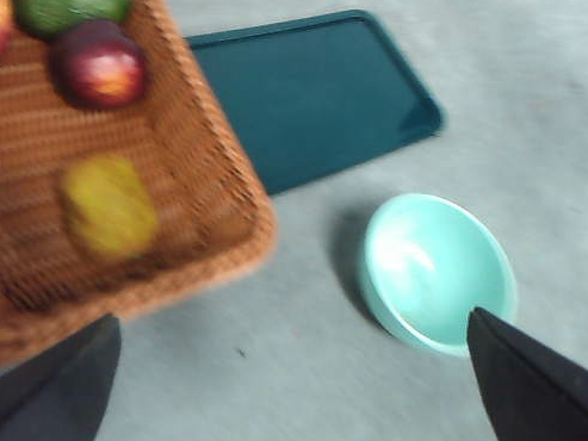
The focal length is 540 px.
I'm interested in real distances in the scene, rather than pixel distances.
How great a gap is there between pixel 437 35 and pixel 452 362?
1.215 ft

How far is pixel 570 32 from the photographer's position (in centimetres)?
71.7

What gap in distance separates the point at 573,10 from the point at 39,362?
2.768 feet

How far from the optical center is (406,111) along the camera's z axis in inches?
21.02

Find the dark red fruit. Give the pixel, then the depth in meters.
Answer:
[99, 64], 0.362 meters

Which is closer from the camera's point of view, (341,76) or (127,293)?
(127,293)

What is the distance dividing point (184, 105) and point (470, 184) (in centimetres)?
29.1

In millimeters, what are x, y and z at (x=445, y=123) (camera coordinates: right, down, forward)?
(155, -100, 551)

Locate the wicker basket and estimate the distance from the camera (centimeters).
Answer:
(217, 166), 37.6 centimeters

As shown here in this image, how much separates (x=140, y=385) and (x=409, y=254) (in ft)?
0.791

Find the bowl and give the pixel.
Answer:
[435, 271]

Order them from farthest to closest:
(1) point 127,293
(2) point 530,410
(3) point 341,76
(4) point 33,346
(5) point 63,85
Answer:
(3) point 341,76 > (5) point 63,85 > (1) point 127,293 > (4) point 33,346 > (2) point 530,410

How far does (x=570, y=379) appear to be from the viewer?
9.0 cm

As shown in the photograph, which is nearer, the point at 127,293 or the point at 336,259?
the point at 127,293

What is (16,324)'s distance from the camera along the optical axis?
0.299 metres

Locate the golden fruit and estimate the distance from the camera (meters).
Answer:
(109, 205), 0.328 meters

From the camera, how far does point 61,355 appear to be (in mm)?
101

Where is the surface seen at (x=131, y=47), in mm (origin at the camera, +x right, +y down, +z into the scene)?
(-113, -121, 375)

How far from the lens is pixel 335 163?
0.474 meters

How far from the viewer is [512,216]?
1.730ft

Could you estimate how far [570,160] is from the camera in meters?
0.596
